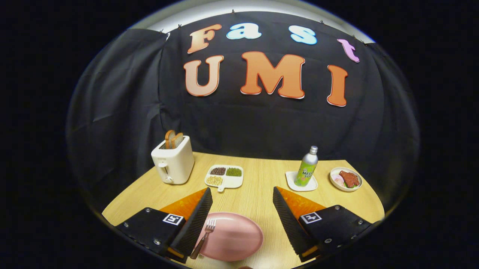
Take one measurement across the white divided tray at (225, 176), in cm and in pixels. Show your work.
Real size ≈ 16.1 cm
Opposite edges: (205, 177), (243, 179)
Size in the image = √((243 - 205)² + (179 - 177)²) = 38 px
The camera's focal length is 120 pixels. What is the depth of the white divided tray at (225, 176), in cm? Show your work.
Depth = focal length · real size / size in the image = 120 · 16.1 / 38 = 50.8 cm
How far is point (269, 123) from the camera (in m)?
0.69
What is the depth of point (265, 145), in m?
0.76
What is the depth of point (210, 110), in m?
0.73
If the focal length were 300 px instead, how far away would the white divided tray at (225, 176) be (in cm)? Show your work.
Depth = focal length · real size / size in the image = 300 · 16.1 / 38 = 127.1 cm
